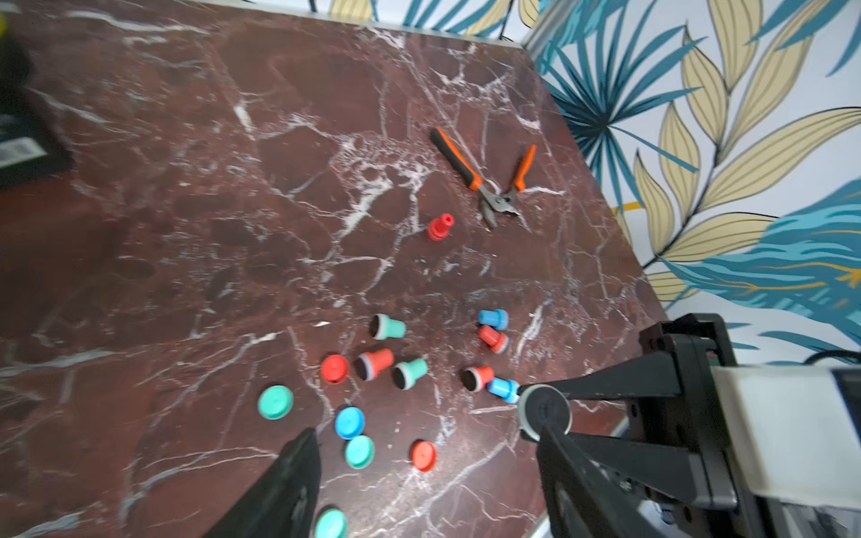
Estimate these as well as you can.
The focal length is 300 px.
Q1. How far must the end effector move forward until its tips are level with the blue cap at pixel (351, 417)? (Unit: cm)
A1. 14.3 cm from the fingertips.

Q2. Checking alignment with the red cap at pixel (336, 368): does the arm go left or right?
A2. For the red cap at pixel (336, 368), it's left.

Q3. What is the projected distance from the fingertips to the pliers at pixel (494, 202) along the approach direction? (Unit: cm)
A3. Roughly 41.4 cm.

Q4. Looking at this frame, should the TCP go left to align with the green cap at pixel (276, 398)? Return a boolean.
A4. true

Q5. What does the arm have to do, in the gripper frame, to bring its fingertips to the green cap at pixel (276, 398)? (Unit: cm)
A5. Go 14.2 cm to the left, 13.9 cm down and 13.5 cm forward.

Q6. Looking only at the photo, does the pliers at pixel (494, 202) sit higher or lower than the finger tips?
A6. The pliers at pixel (494, 202) is higher in the photo.

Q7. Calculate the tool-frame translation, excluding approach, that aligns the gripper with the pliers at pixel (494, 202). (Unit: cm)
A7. In gripper coordinates, pointing the fingers straight at the pliers at pixel (494, 202) calls for a shift of 10.4 cm to the right and 4.4 cm down.

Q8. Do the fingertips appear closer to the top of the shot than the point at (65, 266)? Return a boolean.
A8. False.

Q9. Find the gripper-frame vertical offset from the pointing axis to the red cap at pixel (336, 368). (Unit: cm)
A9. The up/down move of the end effector in its own frame that lines it up with the red cap at pixel (336, 368) is 13.8 cm down.

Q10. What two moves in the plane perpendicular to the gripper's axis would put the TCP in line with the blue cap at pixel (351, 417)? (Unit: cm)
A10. The in-plane displacement from the gripper axis to the blue cap at pixel (351, 417) amounts to 7.9 cm to the left and 17.3 cm down.

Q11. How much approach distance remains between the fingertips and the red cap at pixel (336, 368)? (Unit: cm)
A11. 17.0 cm along the approach axis.

